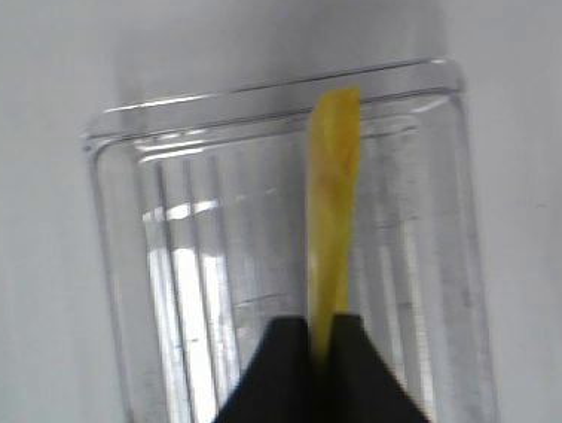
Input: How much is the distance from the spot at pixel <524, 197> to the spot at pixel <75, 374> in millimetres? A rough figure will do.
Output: 196
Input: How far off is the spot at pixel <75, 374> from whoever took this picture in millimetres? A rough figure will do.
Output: 303
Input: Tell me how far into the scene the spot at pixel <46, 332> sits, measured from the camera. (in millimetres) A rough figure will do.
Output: 301
